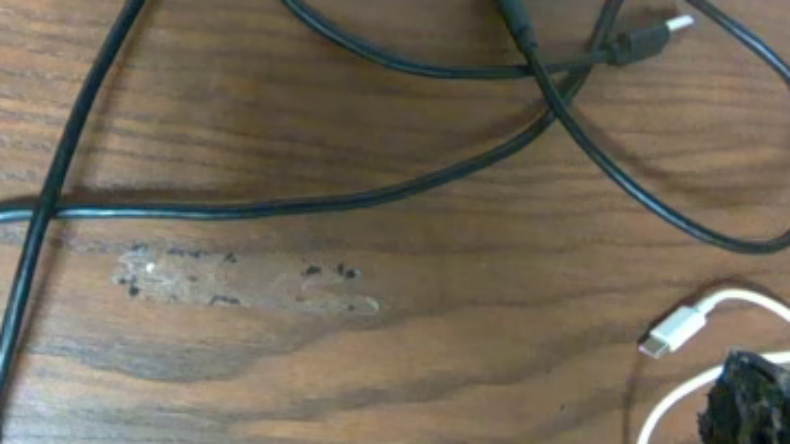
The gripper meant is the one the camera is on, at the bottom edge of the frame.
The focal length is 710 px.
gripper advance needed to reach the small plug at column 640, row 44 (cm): 18.2
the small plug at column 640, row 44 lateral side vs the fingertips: right
